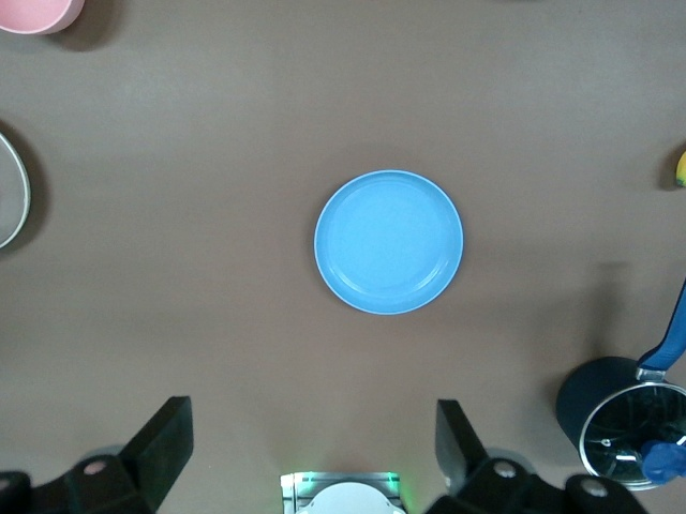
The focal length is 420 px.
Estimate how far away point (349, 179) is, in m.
0.56
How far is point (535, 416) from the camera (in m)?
0.65
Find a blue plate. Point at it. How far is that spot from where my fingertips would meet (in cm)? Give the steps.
Where the fingertips would meet: pixel (318, 409), depth ≈ 16.4 cm
Blue plate: pixel (389, 227), depth ≈ 57.0 cm
Ahead = object depth - fingertip depth = 57.0 - 16.4 = 40.6 cm
Right of the fingertips ≈ 7.1 cm
Down from the fingertips ≈ -10.2 cm
Straight-line distance = sqrt(ahead^2 + right^2 + down^2) = sqrt(40.6^2 + 7.1^2 + (-10.2)^2) = 42.5 cm
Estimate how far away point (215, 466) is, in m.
0.68
